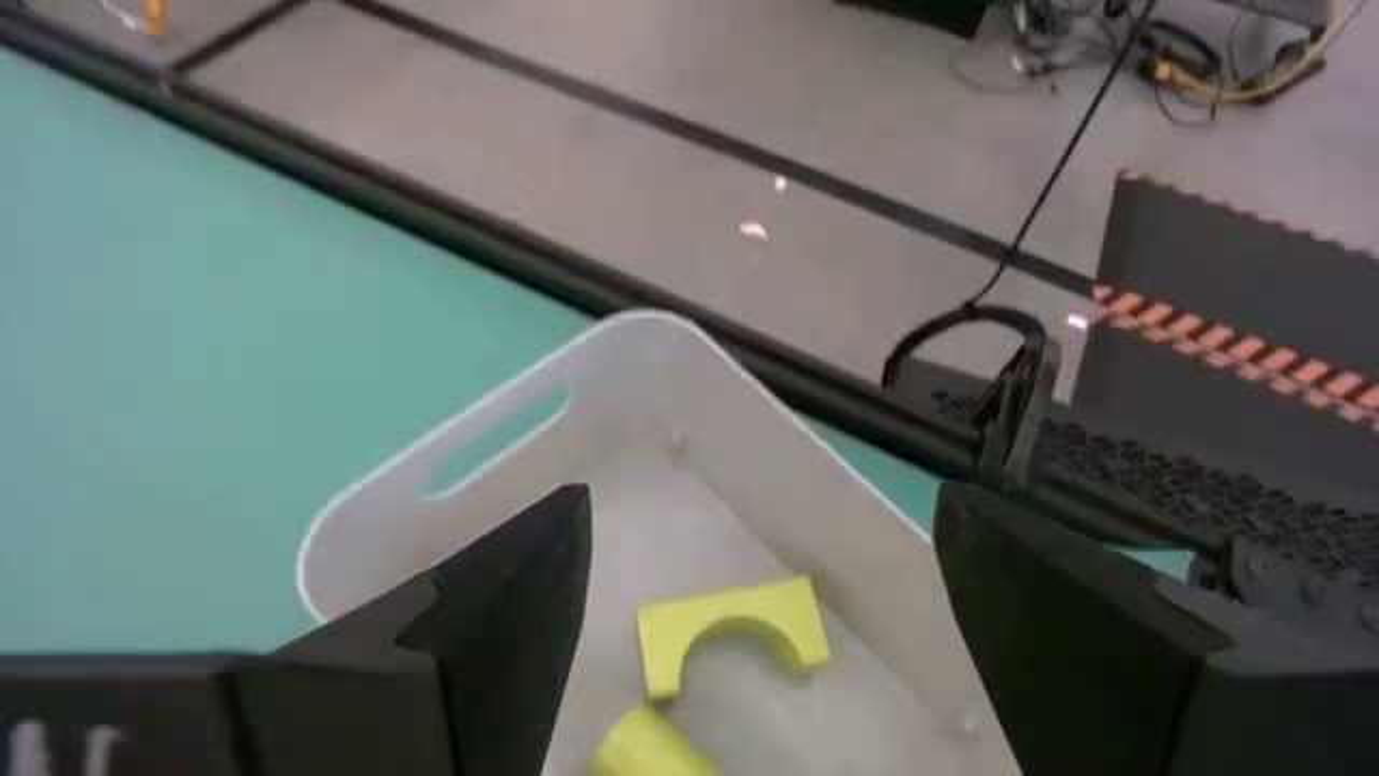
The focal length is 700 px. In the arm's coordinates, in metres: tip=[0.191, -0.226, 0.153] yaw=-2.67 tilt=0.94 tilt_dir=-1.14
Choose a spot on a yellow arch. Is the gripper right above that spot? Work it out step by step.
Yellow arch: pixel (733, 626)
Where the gripper would land: (694, 694)
Offset right in the picture ~ 0.012 m
Offset up in the picture ~ 0.020 m
Picture right, in the arm's axes = (cos(yaw), sin(yaw)) = (cos(-2.67), sin(-2.67)) = (-0.891, -0.454)
Picture up, in the arm's axes = (-sin(yaw), cos(yaw)) = (0.454, -0.891)
Move = offset right * picture right + offset up * picture up = 0.012 * (-0.891, -0.454) + 0.020 * (0.454, -0.891) = (-0.002, -0.023) m
New position = tip + move = (0.191, -0.226) + (-0.002, -0.023) = (0.189, -0.249) m
Distance to move = sqrt((-0.002)**2 + (-0.023)**2) = 0.023 m
Lined up (within 0.02 m)? 0.023 >= 0.02, so no
